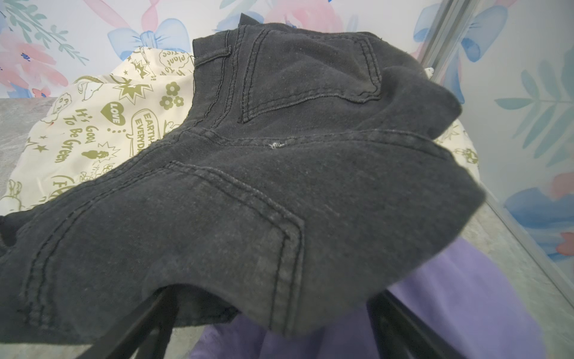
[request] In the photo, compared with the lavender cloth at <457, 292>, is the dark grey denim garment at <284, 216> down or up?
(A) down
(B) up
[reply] B
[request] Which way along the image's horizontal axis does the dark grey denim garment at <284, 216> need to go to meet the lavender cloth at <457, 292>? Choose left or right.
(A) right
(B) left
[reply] A
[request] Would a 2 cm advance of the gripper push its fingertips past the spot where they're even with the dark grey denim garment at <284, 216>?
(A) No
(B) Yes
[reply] B
